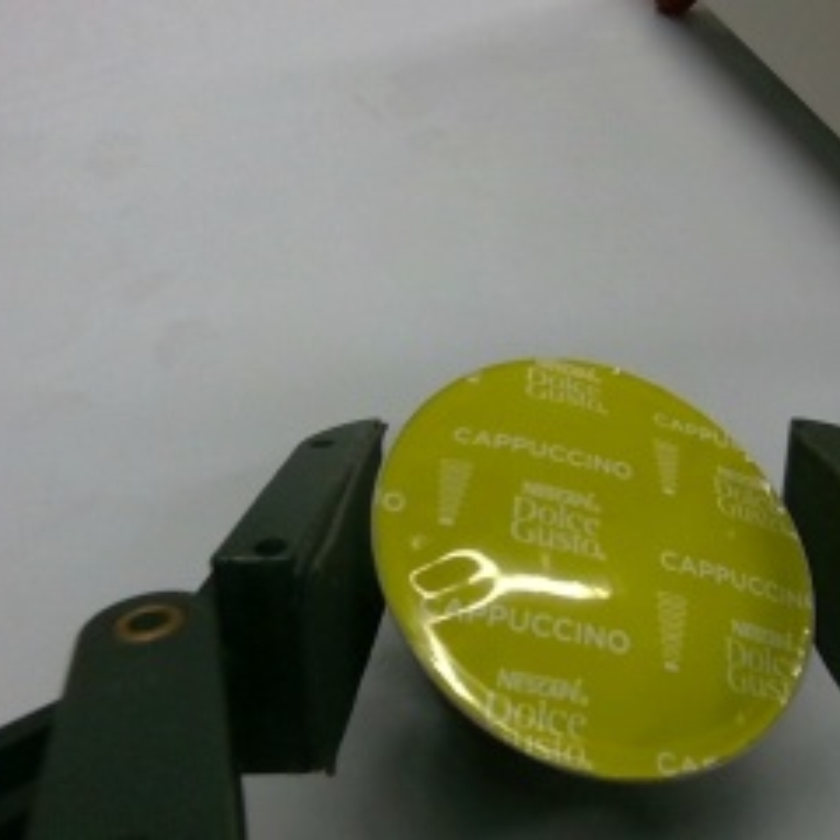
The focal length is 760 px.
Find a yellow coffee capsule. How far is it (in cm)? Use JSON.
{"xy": [593, 568], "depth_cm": 8.0}
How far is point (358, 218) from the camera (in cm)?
17.1
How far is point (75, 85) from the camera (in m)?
0.20
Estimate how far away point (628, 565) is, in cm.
8.1
